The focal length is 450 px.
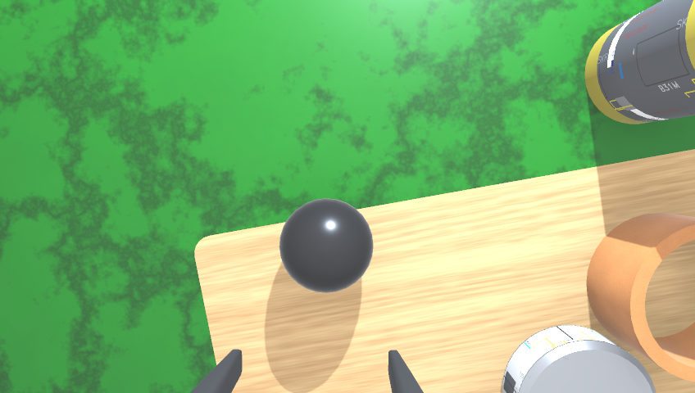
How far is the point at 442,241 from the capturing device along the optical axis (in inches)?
11.81

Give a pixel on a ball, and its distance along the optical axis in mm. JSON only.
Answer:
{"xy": [326, 246], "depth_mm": 245}

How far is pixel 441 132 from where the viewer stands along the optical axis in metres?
0.296

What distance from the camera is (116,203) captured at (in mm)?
303

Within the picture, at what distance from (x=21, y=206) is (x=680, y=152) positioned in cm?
44.0

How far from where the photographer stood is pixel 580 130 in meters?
0.294

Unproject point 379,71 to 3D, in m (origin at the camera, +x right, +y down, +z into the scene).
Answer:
(0.021, -0.082, 0.294)

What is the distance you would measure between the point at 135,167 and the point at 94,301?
0.097 m

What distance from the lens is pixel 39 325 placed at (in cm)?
30.9

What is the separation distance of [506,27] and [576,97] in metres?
0.064

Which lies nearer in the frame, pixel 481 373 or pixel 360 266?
pixel 360 266

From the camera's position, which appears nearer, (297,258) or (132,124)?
(297,258)

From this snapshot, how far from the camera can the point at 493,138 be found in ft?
0.970

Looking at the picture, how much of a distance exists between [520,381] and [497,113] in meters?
0.169

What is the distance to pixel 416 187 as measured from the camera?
0.299 m

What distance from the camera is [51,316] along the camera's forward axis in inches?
12.16

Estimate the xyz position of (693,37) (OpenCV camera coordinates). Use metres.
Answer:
(0.153, -0.070, 0.198)
